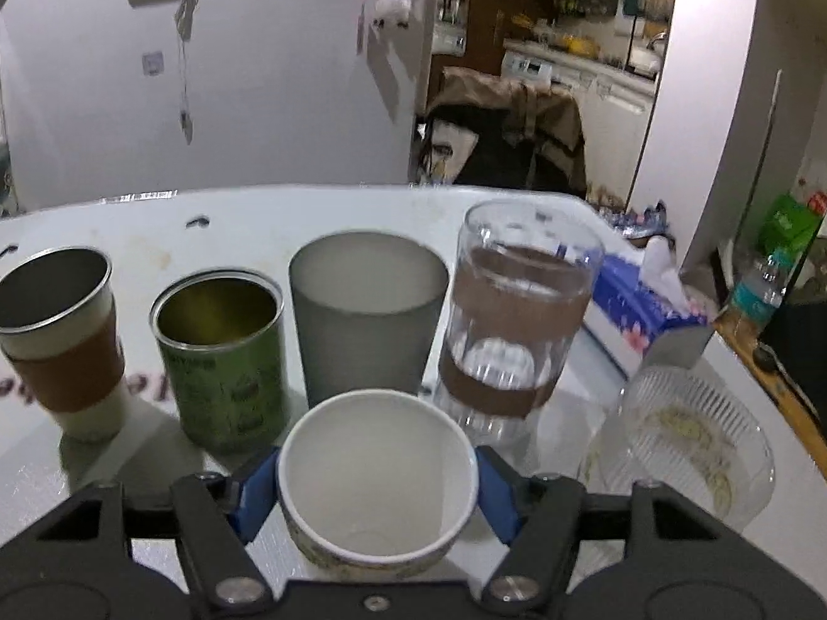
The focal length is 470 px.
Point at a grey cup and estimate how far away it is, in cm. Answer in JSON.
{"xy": [365, 319], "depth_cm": 19.1}
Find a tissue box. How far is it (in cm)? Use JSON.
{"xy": [642, 306], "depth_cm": 31.1}
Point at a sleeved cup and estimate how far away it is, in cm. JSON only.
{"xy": [57, 337], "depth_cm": 19.3}
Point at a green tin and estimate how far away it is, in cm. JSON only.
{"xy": [224, 356], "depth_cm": 21.6}
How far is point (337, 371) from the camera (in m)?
0.222
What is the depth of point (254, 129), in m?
1.046
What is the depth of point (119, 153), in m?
1.003
